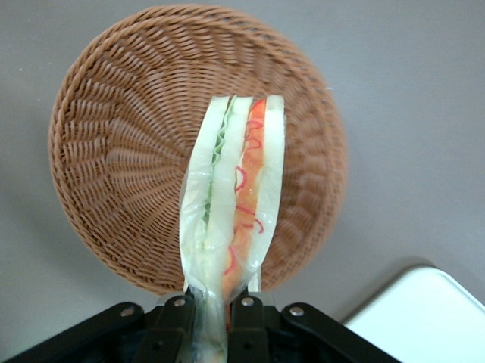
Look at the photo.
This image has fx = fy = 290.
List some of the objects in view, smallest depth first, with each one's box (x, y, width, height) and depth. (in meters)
- brown wicker basket: [48, 5, 298, 289], 0.319 m
- white plastic tray: [346, 267, 139, 96], 0.352 m

